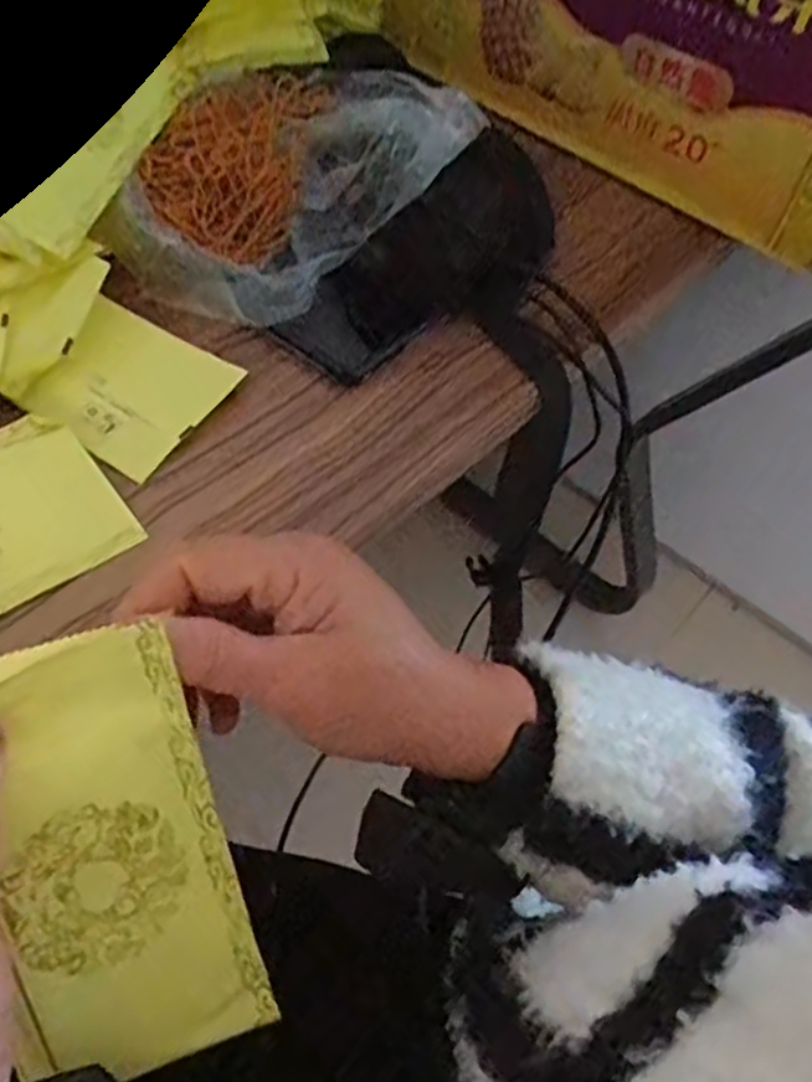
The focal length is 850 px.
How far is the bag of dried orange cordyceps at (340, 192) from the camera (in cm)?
48.6
